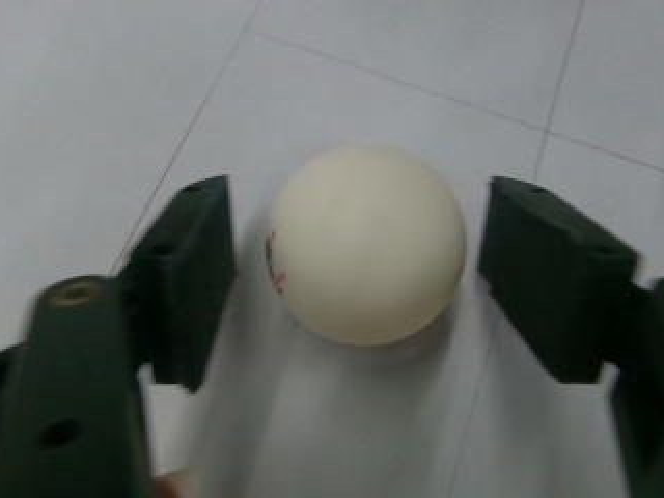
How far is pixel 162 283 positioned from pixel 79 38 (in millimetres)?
105

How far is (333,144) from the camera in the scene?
0.404 ft

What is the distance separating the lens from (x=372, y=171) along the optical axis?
0.079 metres

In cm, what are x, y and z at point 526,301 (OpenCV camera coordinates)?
(3.7, 1.0, 8.6)

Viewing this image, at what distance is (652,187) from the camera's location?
0.400 feet

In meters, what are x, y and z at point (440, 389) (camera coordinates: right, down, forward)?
(0.025, 0.032, 0.104)

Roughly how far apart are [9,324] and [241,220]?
2.34 inches

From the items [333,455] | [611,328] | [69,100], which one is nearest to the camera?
[611,328]

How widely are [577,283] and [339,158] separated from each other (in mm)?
45

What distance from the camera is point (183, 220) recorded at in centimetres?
7.9

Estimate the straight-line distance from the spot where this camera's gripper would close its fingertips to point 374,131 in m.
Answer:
0.033

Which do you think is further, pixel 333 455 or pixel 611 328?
pixel 333 455

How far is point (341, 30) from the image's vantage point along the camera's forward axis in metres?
0.135

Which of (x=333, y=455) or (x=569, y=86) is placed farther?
(x=569, y=86)

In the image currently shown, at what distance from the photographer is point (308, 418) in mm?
101

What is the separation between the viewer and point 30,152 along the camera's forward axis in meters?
0.119

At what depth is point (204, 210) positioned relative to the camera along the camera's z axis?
83 millimetres

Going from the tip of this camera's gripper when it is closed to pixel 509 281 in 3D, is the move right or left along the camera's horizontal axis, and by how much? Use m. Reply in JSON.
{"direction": "right", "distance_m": 0.031}

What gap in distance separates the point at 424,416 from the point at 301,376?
29mm

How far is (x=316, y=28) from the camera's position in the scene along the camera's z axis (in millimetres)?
135

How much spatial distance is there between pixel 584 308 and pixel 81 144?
4.89 inches

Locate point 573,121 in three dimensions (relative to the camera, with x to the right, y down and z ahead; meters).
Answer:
(0.069, -0.036, 0.128)

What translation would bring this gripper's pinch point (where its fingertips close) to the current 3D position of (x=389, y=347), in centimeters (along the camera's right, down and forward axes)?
(0.9, 2.8, -0.1)

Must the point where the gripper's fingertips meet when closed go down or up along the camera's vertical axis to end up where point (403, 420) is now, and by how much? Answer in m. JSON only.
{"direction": "down", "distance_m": 0.043}

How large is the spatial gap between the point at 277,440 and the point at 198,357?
0.115ft

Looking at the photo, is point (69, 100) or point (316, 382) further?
point (69, 100)

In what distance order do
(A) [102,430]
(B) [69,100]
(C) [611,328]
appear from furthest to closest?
(B) [69,100] > (C) [611,328] > (A) [102,430]
